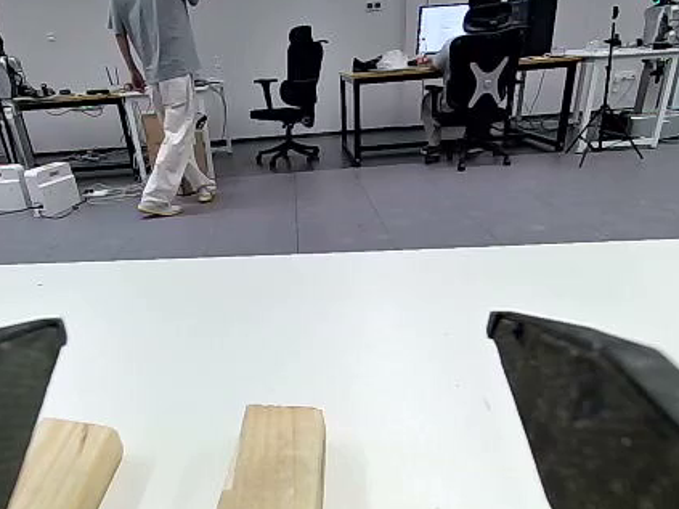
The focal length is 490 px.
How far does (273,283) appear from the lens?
365 mm

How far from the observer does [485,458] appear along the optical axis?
0.210 metres

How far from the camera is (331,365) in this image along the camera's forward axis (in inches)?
10.75

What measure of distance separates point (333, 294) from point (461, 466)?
6.35 inches

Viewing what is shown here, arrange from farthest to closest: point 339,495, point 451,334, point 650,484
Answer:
point 451,334 → point 339,495 → point 650,484

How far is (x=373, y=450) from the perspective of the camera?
0.703 ft

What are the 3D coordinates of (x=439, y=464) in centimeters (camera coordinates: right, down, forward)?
(4.2, 8.9, 20.8)

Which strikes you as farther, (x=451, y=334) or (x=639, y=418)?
(x=451, y=334)

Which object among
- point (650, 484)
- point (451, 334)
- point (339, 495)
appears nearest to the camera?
point (650, 484)

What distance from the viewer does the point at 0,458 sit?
6.5cm

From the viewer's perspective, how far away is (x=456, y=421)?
9.09 inches

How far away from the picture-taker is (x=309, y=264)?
39.0 centimetres

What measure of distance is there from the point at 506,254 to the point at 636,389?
34.4cm

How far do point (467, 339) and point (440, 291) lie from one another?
0.194 feet

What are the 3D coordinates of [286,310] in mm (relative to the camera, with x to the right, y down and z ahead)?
(-36, 39, 328)

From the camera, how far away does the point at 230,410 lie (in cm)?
24.2

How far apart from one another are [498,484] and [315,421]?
3.03 inches

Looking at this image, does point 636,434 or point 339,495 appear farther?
point 339,495

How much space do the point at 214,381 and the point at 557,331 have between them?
22.1 centimetres

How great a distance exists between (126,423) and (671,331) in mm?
302

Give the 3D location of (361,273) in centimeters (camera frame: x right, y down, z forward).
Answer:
(1.7, 1.5, 37.1)

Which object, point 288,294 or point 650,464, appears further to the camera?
point 288,294

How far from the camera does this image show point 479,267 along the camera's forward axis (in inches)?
14.79
